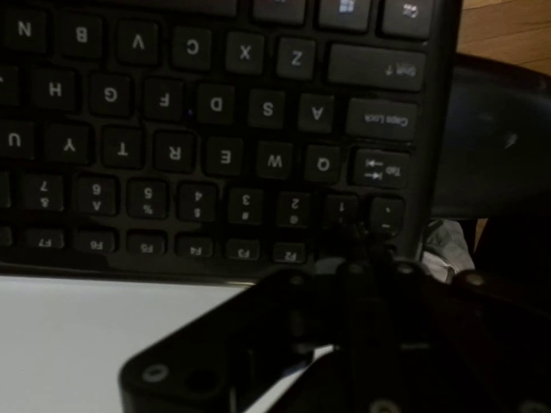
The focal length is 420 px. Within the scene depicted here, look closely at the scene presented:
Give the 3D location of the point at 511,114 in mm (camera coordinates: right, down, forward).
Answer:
(137, -54, 245)

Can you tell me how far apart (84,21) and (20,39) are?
2.3 cm

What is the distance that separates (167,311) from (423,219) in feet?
0.397

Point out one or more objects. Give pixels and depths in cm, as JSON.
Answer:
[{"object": "backquote key", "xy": [385, 215], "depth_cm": 17.1}]

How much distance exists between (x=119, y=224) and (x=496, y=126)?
0.214 meters

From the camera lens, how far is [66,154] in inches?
6.10

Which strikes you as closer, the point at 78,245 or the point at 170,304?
the point at 78,245

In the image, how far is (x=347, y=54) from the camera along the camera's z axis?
0.507 feet

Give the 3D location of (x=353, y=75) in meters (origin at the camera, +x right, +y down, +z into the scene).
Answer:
(0.029, -0.049, 0.156)

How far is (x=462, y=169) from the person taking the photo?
0.838 feet

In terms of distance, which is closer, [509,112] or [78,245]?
[78,245]

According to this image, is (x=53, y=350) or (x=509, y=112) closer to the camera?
(x=53, y=350)

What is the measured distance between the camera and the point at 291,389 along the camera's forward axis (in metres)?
0.086

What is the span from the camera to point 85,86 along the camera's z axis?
15.2 centimetres

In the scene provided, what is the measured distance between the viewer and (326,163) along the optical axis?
6.43 inches

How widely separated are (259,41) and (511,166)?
0.189m

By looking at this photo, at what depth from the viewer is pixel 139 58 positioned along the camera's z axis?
149 mm

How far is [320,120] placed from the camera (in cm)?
15.9
